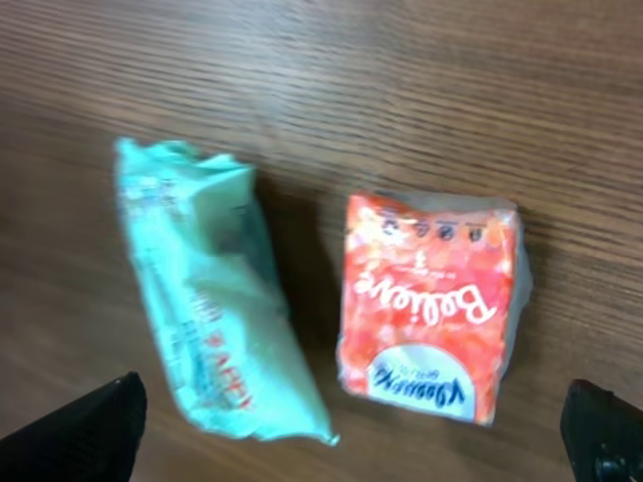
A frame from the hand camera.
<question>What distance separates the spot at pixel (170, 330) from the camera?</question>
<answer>approx. 16.8 centimetres</answer>
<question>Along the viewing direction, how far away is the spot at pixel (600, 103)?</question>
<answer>approx. 13.1 centimetres</answer>
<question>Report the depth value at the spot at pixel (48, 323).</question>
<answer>approx. 24.5 centimetres</answer>
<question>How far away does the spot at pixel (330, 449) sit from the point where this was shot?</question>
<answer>approx. 19.4 centimetres</answer>
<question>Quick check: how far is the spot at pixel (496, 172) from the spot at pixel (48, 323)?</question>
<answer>approx. 23.9 centimetres</answer>
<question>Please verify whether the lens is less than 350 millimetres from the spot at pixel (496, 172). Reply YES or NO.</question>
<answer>YES</answer>
